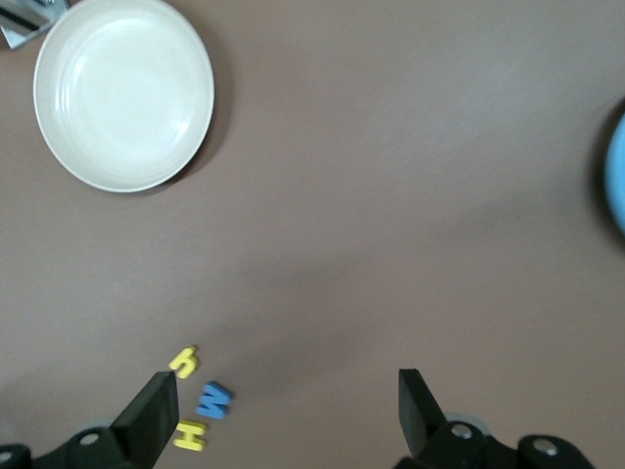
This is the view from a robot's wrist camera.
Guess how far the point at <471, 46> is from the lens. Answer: Approximately 36.7 cm.
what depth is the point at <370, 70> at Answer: Roughly 38.1 cm from the viewpoint.
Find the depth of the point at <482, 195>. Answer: Maybe 37.8 cm.
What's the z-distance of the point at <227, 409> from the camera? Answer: About 43.6 cm.
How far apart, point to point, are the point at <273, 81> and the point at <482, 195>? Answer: Approximately 24.0 cm.
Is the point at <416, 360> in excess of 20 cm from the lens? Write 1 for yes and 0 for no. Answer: 1
